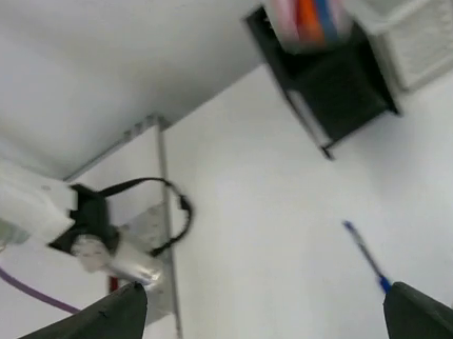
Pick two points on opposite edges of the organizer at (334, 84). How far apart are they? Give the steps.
Physical span ≈ 10.4 cm
Edges: (280, 90), (368, 43)
Span in pixels = √((368 − 280)² + (90 − 43)²) = 100 px
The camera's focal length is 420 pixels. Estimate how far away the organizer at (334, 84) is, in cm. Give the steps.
Distance from the camera = focal length × physical span / span in pixels = 420 × 10.4 / 100 = 43.7 cm
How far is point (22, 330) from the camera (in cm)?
72.8
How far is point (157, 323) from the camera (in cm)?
57.1
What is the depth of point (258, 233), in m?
0.556
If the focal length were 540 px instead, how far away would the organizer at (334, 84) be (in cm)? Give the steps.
Distance from the camera = focal length × physical span / span in pixels = 540 × 10.4 / 100 = 56.2 cm
